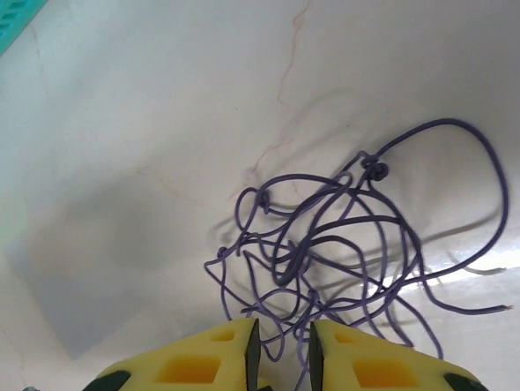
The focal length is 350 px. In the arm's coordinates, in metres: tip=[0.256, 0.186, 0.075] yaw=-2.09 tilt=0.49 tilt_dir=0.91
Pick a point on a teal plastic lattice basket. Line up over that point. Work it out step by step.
Teal plastic lattice basket: at (20, 17)
Going straight down, the gripper lands at: (354, 241)
Error right in the image ≈ -0.178 m
Error up in the image ≈ 0.090 m
Image right, in the arm's axes = (cos(yaw), sin(yaw)) = (cos(-2.09), sin(-2.09)) = (-0.496, -0.868)
Image up, in the arm's axes = (-sin(yaw), cos(yaw)) = (0.868, -0.496)
Move = error right * image right + error up * image up = -0.178 * (-0.496, -0.868) + 0.090 * (0.868, -0.496) = (0.166, 0.110) m
Goal = tip + move = (0.256, 0.186) + (0.166, 0.110) = (0.422, 0.296) m
Distance to move = sqrt(0.166^2 + 0.110^2) = 0.199 m
Already lined up (within 0.02 m)? 0.199 >= 0.02, so no
